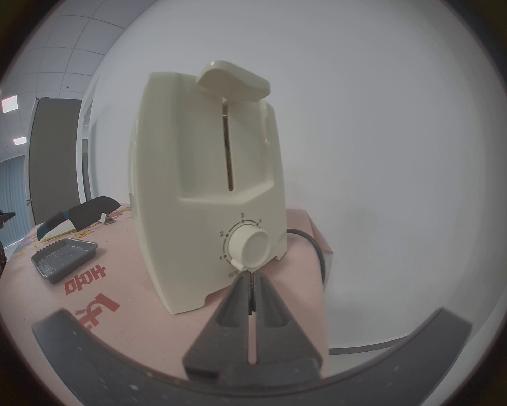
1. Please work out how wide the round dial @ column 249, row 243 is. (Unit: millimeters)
That'd be about 29 millimeters.
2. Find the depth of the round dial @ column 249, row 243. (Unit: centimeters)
Estimated at 8.6 centimeters.
